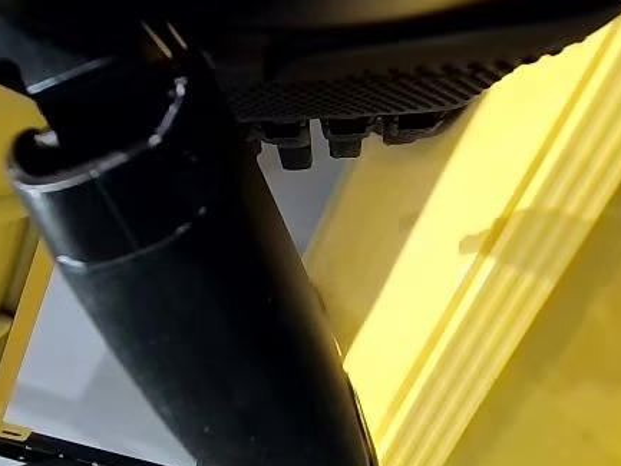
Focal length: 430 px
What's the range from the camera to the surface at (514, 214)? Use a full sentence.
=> Seen from the camera, the surface at (514, 214) lies at a depth of 22.8 centimeters.
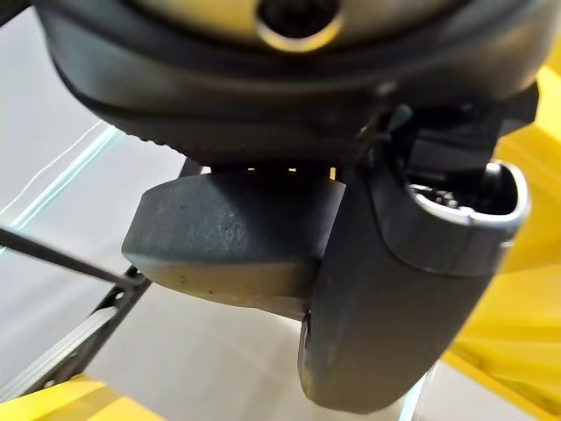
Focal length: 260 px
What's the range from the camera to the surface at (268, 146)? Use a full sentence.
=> Seen from the camera, the surface at (268, 146) lies at a depth of 6.1 centimeters.
